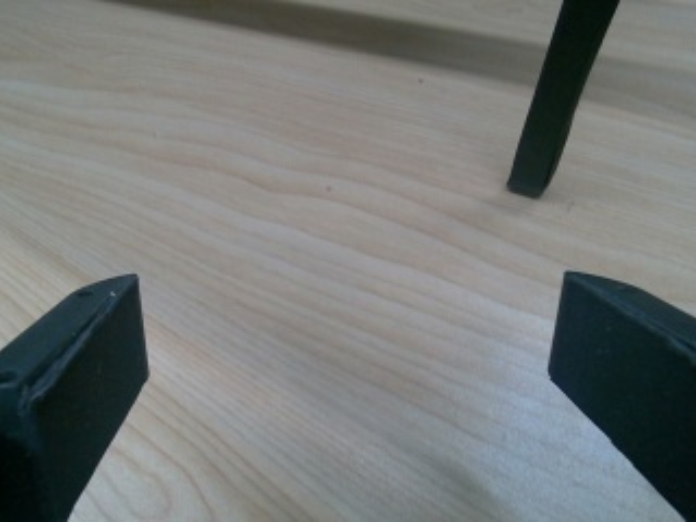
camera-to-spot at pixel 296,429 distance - 12.7 centimeters.
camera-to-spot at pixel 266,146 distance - 20.3 centimeters.
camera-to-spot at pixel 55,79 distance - 24.6 centimeters.
